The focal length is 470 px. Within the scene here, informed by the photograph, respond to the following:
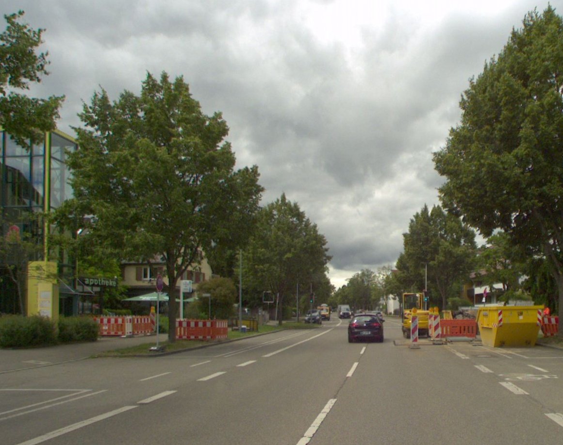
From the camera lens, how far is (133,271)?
5337cm

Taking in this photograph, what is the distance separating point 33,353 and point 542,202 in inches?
753

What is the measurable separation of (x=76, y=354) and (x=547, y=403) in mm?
16264

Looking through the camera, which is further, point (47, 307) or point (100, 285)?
point (100, 285)

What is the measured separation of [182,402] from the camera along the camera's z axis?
8253 mm

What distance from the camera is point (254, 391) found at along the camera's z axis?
900 centimetres

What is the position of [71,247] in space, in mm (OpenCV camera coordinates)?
(-8004, 1133, 20353)

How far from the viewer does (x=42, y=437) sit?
20.8 feet

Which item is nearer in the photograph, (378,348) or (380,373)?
(380,373)

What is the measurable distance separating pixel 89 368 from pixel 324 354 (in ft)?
24.4

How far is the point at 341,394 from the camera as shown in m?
8.24

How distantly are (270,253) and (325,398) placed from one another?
112 ft

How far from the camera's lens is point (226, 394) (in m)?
8.78

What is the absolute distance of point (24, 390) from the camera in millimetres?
10447

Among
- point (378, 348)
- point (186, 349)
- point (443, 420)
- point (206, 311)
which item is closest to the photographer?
point (443, 420)

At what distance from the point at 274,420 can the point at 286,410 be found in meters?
0.90

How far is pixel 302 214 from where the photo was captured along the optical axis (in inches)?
1728

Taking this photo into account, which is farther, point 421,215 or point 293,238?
point 421,215

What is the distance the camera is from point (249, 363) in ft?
47.3

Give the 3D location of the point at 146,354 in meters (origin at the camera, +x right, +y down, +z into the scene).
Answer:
(-4.78, 4.78, 17.75)

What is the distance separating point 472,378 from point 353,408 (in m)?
3.80

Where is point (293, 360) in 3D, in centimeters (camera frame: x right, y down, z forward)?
(41, 429, 1460)

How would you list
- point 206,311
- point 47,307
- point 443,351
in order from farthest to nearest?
1. point 206,311
2. point 47,307
3. point 443,351
